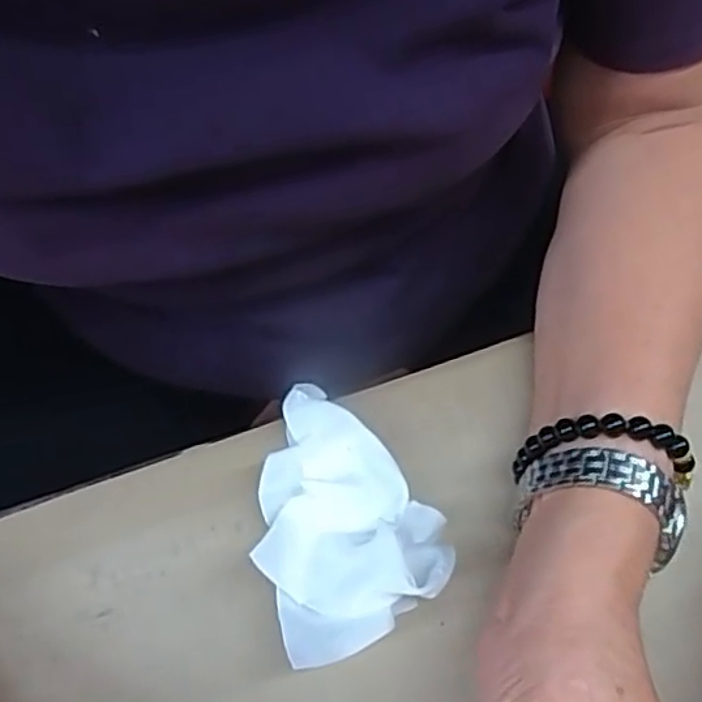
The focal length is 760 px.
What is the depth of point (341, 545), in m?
0.26
